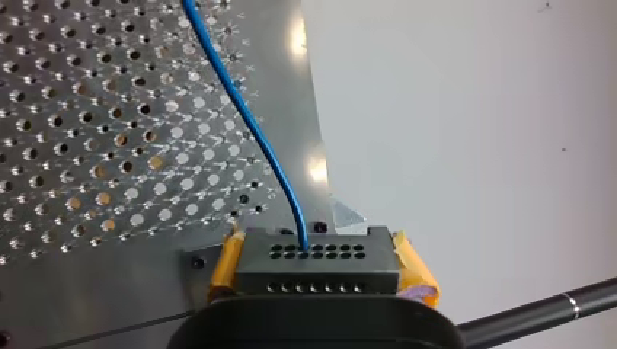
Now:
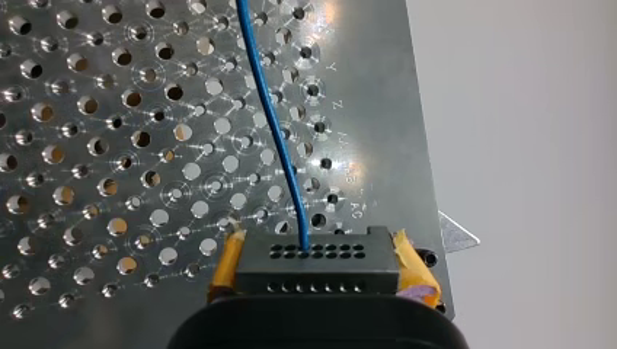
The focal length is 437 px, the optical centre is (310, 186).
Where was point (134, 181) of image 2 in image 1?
[113, 168]
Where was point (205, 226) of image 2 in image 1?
[163, 200]
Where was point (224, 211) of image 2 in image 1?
[177, 191]
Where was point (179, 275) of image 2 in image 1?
[143, 233]
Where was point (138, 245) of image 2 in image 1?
[117, 211]
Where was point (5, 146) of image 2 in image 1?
[29, 142]
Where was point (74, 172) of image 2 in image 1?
[75, 161]
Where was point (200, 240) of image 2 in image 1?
[159, 210]
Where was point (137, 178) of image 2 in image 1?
[116, 166]
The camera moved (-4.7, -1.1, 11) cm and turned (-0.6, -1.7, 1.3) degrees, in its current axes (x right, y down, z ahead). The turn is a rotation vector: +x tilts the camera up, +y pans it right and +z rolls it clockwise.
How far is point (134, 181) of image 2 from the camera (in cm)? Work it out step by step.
Same point in image 1: (113, 168)
Lens distortion: small
Corrected for the turn = (113, 168) rotated by (0.6, 1.7, -1.3) degrees = (128, 168)
Parallax in y = 168 - 181 = -13 px
Pixels from centre = 168 - 186 = -18 px
Depth = (focal length * move down - pixels from centre * move ahead) / parallax = (437 * (-1.1) - (-18) * 11) / (-13) = (-480.7 - (-198)) / (-13) = -282.7 / (-13) = 21.7 cm
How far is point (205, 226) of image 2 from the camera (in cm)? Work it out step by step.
Same point in image 1: (163, 200)
Lens distortion: small
Corrected for the turn = (163, 200) rotated by (0.6, 1.7, -1.3) degrees = (178, 198)
Parallax in y = 198 - 226 = -28 px
Pixels from centre = 198 - 186 = 12 px
Depth = (focal length * move down - pixels from centre * move ahead) / parallax = (437 * (-1.1) - 12 * 11) / (-28) = (-480.7 - 132) / (-28) = -612.7 / (-28) = 21.9 cm
